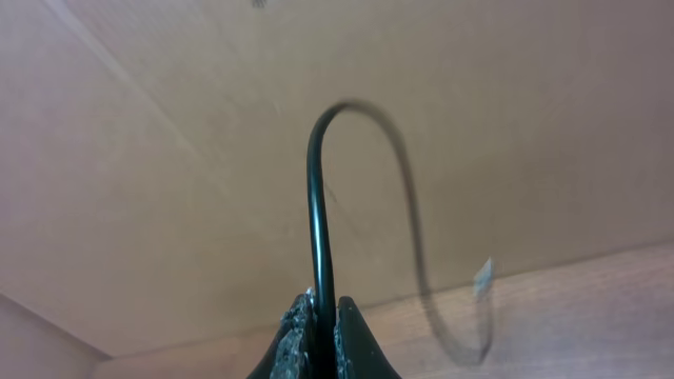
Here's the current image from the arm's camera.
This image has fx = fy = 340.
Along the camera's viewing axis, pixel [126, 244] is 584 millimeters out.
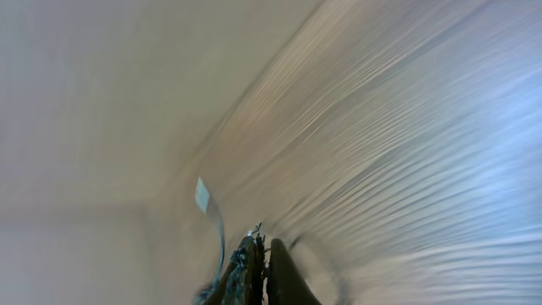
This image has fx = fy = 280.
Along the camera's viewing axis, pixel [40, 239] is 894 millimeters out.
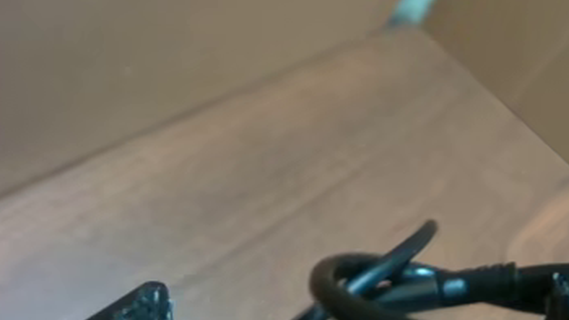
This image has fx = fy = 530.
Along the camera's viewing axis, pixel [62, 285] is 497 millimeters out.
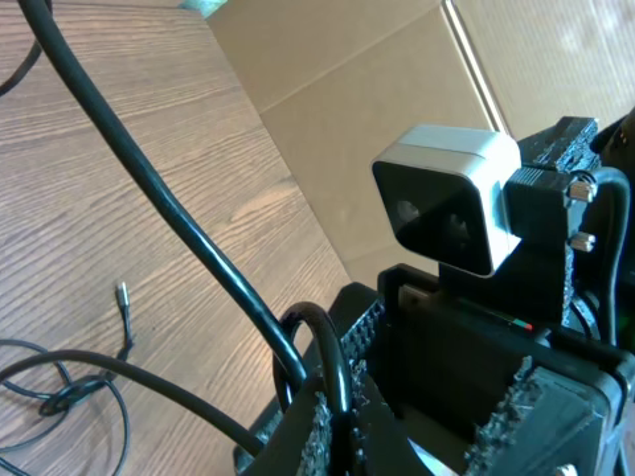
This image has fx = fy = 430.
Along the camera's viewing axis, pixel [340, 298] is 172 millimeters out.
